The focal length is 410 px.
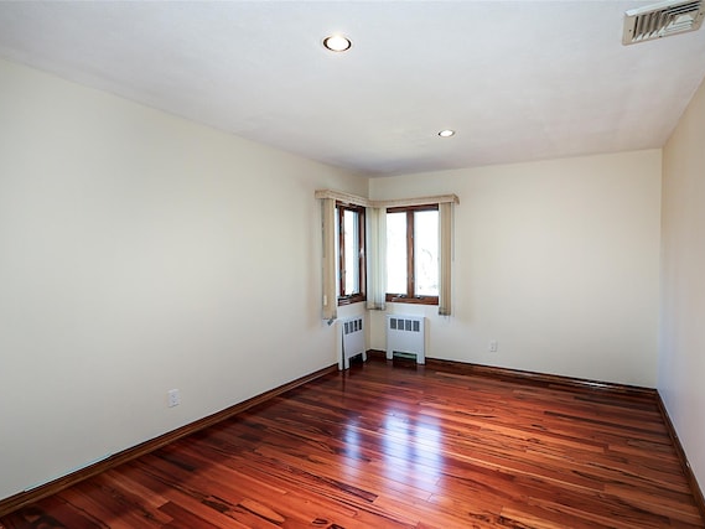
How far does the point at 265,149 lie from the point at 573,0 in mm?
2872

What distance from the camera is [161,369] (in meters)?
3.09

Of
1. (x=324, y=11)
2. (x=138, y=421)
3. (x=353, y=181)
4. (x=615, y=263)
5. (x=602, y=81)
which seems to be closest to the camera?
(x=324, y=11)

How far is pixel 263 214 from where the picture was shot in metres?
3.97

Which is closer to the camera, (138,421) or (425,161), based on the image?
(138,421)

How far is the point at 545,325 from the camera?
14.9 ft

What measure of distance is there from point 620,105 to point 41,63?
3.56m

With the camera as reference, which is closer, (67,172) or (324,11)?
(324,11)

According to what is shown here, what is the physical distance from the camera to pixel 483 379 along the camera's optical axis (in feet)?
15.2

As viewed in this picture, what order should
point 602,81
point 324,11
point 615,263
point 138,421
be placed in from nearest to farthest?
point 324,11 < point 602,81 < point 138,421 < point 615,263

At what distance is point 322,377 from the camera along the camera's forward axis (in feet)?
15.5

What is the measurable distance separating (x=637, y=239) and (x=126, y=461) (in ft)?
15.7

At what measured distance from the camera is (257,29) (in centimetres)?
188

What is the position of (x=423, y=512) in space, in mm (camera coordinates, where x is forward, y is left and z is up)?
(2263, -389, -1360)

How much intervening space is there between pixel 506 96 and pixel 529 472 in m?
2.44

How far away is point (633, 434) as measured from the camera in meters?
3.19

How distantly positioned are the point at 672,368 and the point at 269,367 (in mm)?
3450

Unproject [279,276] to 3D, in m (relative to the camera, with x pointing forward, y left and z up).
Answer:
(4.18, 0.73, -0.12)

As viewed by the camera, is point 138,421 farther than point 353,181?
No

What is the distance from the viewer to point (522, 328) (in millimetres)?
4672

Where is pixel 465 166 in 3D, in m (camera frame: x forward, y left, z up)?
(4.81, -1.32, 1.14)

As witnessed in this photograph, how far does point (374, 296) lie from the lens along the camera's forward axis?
18.0 ft

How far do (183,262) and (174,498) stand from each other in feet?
5.32
